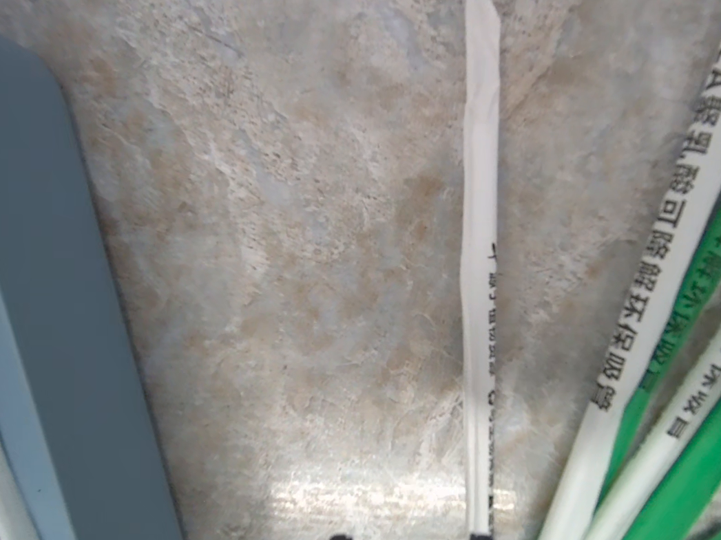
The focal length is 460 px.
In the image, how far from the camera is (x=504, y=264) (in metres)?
0.122

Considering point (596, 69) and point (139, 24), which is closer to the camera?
point (596, 69)

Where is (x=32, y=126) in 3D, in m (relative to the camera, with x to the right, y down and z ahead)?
(-0.082, -0.034, 0.134)

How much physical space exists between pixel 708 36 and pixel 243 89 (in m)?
0.120

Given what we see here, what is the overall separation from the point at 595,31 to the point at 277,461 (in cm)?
14.3

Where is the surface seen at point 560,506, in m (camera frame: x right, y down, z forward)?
(0.055, 0.061, 0.118)

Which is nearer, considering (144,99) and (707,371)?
(707,371)

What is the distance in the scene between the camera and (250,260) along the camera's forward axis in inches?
5.58

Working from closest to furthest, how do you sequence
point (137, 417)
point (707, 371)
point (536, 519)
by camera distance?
point (707, 371)
point (536, 519)
point (137, 417)

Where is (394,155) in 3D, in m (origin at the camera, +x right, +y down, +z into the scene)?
(0.010, -0.028, 0.127)

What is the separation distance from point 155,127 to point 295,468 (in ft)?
0.335

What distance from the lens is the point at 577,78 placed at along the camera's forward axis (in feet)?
0.368

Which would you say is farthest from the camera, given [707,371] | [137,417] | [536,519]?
[137,417]

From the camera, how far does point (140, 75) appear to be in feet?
0.475

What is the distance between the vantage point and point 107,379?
138mm

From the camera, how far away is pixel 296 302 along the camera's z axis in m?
0.139

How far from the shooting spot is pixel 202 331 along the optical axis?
0.487 ft

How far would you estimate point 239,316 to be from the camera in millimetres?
145

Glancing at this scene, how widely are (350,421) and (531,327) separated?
5.9cm

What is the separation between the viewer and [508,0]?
0.115 metres

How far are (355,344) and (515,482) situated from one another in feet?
0.197

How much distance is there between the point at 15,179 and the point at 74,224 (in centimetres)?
1.8

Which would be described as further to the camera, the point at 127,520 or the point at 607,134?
the point at 127,520
